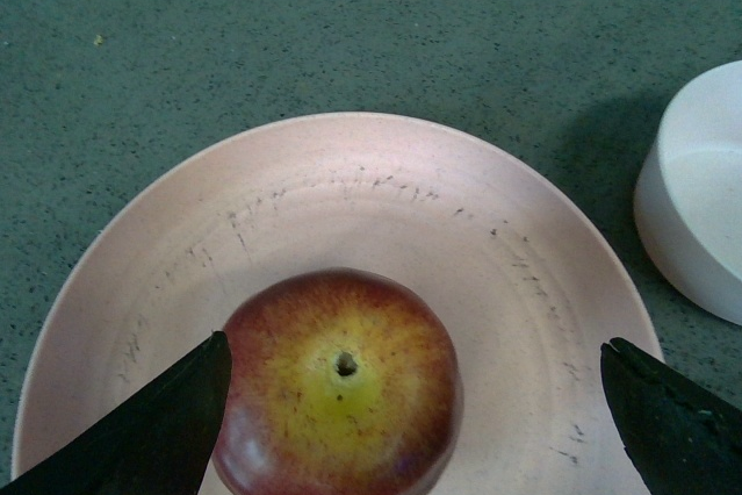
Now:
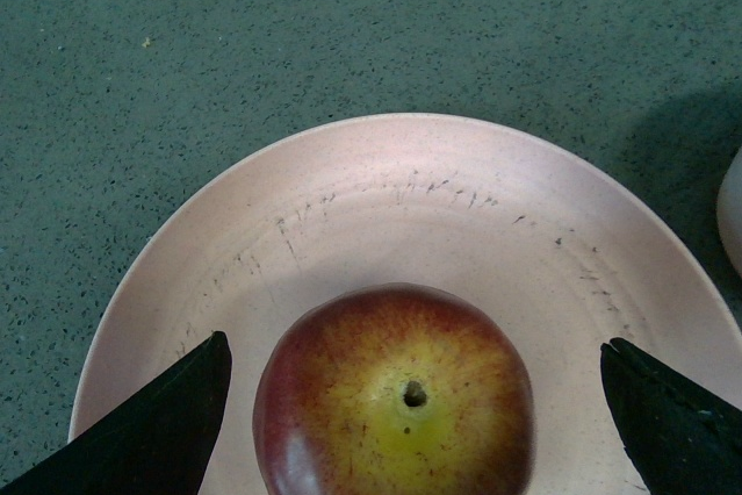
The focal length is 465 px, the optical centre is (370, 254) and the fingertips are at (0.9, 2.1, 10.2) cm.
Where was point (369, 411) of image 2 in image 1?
[304, 380]
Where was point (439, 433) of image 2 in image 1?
[368, 398]
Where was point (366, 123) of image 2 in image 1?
[313, 122]
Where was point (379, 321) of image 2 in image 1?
[314, 298]
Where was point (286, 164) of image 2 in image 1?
[236, 161]
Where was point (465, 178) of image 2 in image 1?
[408, 174]
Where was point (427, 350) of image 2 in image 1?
[358, 324]
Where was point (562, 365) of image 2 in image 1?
[496, 345]
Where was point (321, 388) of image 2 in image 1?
[259, 361]
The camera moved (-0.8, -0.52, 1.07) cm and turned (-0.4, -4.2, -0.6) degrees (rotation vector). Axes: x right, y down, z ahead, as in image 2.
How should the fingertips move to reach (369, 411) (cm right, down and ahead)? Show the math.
In image 1: (304, 380)
Lens distortion: small
Without the rotation = (304, 380) rotated by (0.4, 4.2, 0.6) degrees = (337, 375)
Shift in y = 375 − 411 = -36 px
Pixels from centre = 375 − 254 = 121 px
Depth = (focal length × move down − pixels from centre × move ahead) / shift = (465 × (-0.52) − 121 × 1.07) / (-36) = (-241.8 − 129.47) / (-36) = -371.27 / (-36) = 10.3 cm
Right of the camera = (x − centre x) × depth / focal length = (369 − 370) × 10.3 / 465 = 0.0 cm
Down from the camera = (y − centre y) × depth / focal length = (411 − 254) × 10.3 / 465 = 3.5 cm
Offset = (right, down, depth) − fingertips = (0.0, 3.5, 10.3) − (0.9, 2.1, 10.2) = (-0.9, 1.4, 0.1) cm
Between the fingers? maybe
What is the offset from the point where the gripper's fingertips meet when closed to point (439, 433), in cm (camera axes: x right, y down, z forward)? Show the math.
In image 1: (368, 398)
Lens distortion: small
Without the rotation = (368, 398) rotated by (0.4, 4.2, 0.6) degrees = (401, 395)
Shift in x = 401 − 439 = -38 px
Pixels from centre = 401 − 370 = 31 px
Depth = (focal length × move right − pixels from centre × move ahead) / shift = (465 × (-0.8) − 31 × 1.07) / (-38) = (-372 − 33.17) / (-38) = -405.17 / (-38) = 10.7 cm
Right of the camera = (x − centre x) × depth / focal length = (439 − 370) × 10.7 / 465 = 1.6 cm
Down from the camera = (y − centre y) × depth / focal length = (433 − 254) × 10.7 / 465 = 4.1 cm
Offset = (right, down, depth) − fingertips = (1.6, 4.1, 10.7) − (0.9, 2.1, 10.2) = (0.7, 2.0, 0.5) cm
Between the fingers? no
